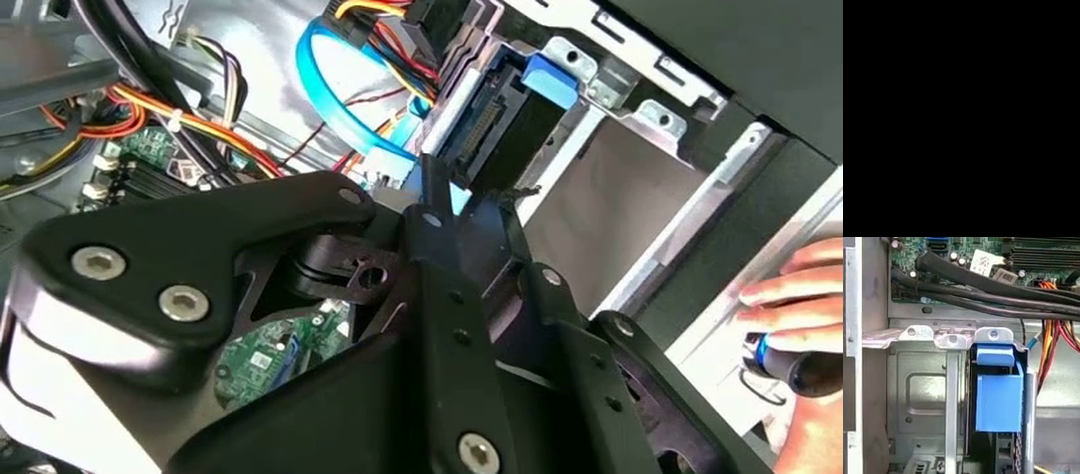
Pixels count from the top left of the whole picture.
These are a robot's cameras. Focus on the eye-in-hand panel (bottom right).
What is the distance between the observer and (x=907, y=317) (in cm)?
31.3

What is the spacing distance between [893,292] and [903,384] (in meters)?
0.079

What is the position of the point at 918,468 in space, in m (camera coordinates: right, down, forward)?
(-0.034, 0.092, 0.309)

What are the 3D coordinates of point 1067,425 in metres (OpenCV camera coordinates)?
(0.096, 0.063, 0.330)

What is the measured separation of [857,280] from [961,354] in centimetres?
5.6

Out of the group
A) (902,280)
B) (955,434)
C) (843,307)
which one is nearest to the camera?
(843,307)

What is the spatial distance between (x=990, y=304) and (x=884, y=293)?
98 mm

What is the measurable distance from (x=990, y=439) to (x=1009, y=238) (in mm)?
173

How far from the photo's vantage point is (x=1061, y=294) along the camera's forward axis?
24.2 centimetres

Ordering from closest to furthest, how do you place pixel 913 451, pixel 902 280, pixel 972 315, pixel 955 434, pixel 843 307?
pixel 843 307, pixel 955 434, pixel 902 280, pixel 972 315, pixel 913 451

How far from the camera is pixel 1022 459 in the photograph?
0.178 metres

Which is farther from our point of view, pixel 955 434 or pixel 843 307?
pixel 955 434

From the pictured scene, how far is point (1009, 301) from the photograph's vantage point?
23.1cm

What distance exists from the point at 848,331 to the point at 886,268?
15.4 cm

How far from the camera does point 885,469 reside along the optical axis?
300mm

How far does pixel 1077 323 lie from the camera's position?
1.050ft

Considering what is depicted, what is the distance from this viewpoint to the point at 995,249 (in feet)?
0.967

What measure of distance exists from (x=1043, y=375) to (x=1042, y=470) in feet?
0.214

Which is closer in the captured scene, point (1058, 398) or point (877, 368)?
point (877, 368)

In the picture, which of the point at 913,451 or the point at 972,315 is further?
the point at 913,451

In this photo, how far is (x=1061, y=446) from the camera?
332mm

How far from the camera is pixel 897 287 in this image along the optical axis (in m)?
0.300

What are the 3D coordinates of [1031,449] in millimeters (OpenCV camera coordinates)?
(34, 46, 180)
